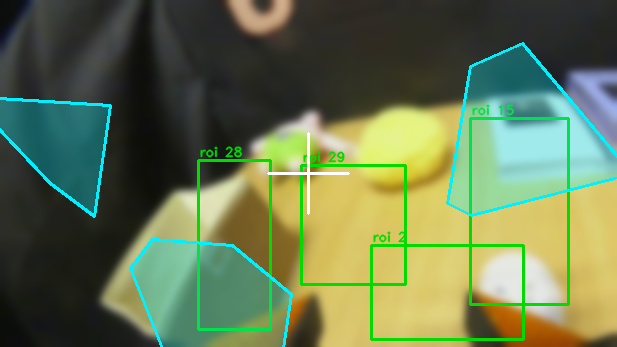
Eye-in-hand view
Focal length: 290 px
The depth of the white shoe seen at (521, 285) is 19.3 centimetres.
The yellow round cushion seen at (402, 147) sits 40.8 centimetres from the camera.
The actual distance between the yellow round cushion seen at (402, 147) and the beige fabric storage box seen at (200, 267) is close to 32.8 centimetres.
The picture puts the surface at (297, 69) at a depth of 90.3 centimetres.
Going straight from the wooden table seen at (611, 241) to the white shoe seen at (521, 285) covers 15.0 centimetres.
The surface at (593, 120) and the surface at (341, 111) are 74.1 centimetres apart.
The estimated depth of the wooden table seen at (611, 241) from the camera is 18.1 centimetres.
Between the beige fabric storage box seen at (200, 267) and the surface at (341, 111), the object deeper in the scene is the surface at (341, 111).
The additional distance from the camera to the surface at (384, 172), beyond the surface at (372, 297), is 11.2 centimetres.
